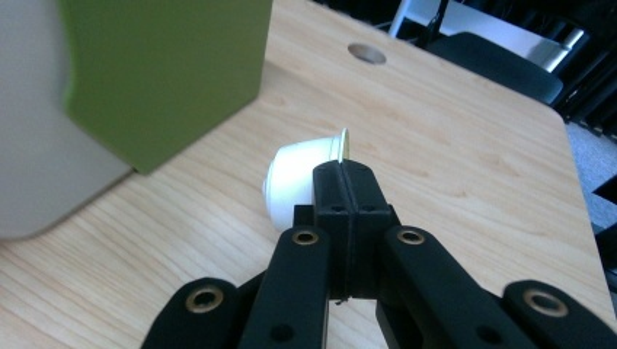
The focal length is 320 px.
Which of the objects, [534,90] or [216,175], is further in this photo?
[534,90]

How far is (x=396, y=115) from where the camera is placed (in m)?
0.30

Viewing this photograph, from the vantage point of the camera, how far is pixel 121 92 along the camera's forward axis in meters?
0.14

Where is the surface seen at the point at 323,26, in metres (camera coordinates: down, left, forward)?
(-0.192, -0.021, 0.412)

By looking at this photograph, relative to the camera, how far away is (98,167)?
162mm

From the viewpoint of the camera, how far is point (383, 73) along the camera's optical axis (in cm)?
36.0

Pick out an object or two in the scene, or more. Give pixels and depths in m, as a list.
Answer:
- white capsule [299, 178]: 0.134 m

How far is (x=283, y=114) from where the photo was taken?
0.27 m

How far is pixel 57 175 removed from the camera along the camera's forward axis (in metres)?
0.14

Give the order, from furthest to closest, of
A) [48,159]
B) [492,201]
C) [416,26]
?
1. [416,26]
2. [492,201]
3. [48,159]

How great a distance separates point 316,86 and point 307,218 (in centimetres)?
23.5

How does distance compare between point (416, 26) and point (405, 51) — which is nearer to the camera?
point (405, 51)

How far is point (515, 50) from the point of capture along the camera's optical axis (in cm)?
146.5

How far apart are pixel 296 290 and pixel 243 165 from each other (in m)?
0.17

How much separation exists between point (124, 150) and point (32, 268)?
0.07 m

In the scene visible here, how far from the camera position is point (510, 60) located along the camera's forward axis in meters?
0.99

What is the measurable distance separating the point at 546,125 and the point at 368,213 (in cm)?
39.4

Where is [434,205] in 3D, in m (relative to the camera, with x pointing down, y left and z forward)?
(0.023, -0.093, 0.233)
